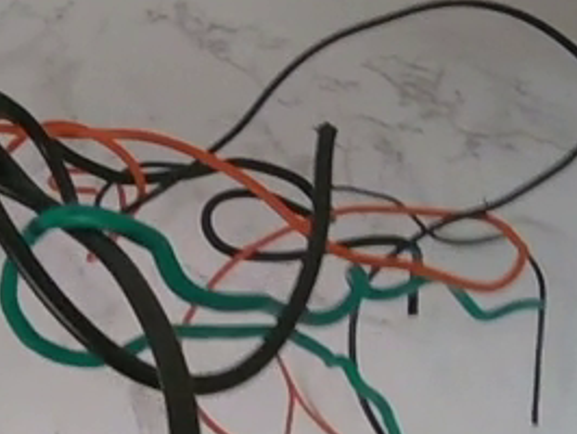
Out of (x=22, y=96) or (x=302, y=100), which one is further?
(x=22, y=96)

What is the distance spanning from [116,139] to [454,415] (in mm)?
222

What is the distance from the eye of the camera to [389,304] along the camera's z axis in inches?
13.71

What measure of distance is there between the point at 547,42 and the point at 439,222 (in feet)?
0.25

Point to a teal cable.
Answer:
(124, 220)

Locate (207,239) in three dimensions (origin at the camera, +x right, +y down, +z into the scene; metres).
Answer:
(-0.039, 0.011, 0.401)

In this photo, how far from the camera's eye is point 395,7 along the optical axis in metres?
0.38

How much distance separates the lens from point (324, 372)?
354 mm

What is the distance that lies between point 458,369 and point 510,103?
0.10 m

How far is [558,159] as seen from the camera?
33.2 cm

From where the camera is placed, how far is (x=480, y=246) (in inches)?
13.28

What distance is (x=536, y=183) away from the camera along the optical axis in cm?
33.3

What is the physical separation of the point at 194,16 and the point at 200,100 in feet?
0.16

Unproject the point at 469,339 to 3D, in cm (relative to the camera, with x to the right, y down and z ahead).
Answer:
(6.5, 4.6, 32.9)

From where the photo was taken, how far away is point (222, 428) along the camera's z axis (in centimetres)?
37.1

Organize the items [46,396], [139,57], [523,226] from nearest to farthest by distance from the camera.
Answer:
1. [523,226]
2. [46,396]
3. [139,57]

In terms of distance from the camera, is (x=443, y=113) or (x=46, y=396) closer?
(x=443, y=113)

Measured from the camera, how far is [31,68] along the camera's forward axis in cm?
50.3
